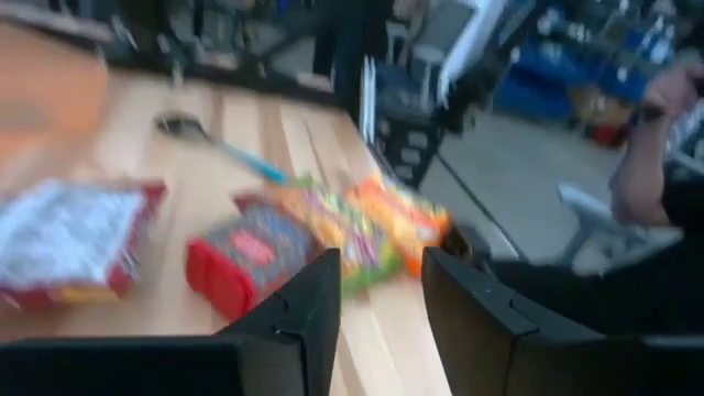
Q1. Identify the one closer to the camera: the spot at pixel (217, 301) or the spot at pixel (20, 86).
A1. the spot at pixel (217, 301)

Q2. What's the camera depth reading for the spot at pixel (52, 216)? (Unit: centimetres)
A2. 22.1 cm

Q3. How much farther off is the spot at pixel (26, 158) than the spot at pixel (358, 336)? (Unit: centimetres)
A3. 4.8 cm

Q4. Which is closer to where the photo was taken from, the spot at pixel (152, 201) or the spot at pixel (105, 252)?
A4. the spot at pixel (105, 252)

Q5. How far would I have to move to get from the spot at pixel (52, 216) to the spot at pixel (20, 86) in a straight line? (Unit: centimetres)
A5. 32.6 cm

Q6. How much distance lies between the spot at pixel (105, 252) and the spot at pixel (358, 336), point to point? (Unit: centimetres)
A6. 18.9 cm

